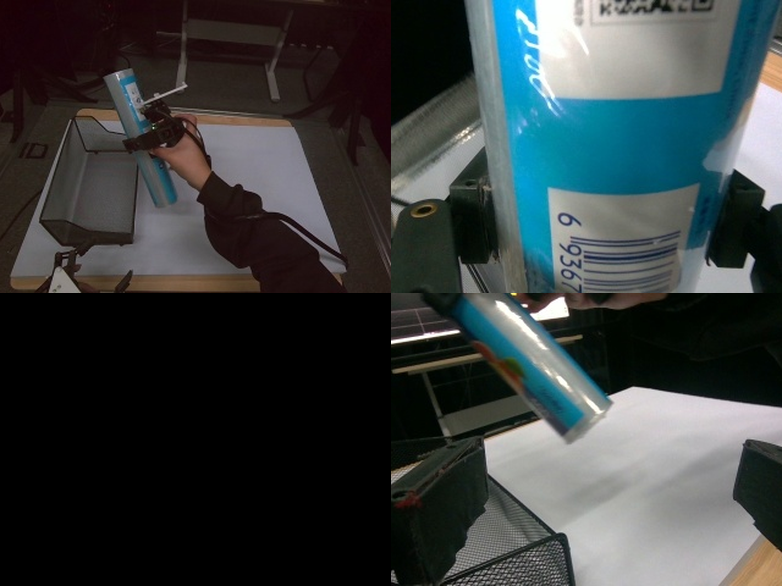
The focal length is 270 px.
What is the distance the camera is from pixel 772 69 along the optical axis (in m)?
0.395

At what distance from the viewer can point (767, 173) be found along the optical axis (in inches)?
12.24

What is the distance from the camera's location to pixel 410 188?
395mm

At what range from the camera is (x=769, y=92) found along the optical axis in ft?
1.174

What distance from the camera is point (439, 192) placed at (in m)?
0.380

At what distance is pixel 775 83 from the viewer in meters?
0.382

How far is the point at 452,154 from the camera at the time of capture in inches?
16.15
